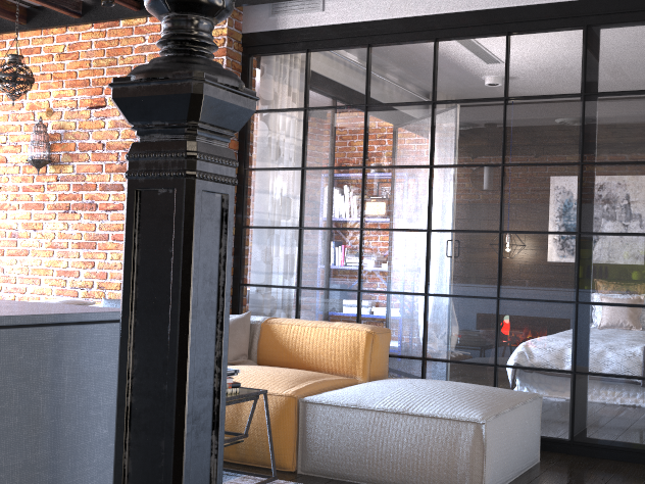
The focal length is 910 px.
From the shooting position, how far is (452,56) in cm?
528

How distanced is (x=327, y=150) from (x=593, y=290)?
1.81 meters

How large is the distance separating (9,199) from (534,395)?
13.2 feet

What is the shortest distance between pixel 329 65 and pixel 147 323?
427 cm

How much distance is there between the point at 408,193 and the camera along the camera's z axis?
17.6ft

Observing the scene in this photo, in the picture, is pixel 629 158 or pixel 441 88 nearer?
pixel 629 158

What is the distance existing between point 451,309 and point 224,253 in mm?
3711

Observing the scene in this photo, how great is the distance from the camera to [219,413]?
1.63 m

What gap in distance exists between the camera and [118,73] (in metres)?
6.14

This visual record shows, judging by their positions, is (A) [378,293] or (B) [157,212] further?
(A) [378,293]

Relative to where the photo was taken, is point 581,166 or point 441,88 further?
point 441,88

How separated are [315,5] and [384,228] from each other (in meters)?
1.47

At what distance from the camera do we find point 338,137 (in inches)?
220

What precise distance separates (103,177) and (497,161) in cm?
269

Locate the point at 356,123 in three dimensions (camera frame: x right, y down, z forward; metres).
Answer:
(0.21, -0.73, 5.54)

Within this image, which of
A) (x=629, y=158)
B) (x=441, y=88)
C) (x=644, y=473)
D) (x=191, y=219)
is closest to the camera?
(x=191, y=219)

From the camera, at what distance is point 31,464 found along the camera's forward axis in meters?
1.67

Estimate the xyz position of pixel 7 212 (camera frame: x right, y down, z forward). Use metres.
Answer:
(-2.30, -0.21, 6.56)

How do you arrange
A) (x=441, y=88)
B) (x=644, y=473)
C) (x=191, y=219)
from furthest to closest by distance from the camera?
(x=441, y=88)
(x=644, y=473)
(x=191, y=219)

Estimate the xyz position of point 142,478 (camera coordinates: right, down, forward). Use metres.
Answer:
(-0.31, 0.41, 1.57)

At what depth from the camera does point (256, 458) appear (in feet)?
13.8

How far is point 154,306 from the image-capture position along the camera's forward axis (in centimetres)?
157

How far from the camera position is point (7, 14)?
20.7 feet
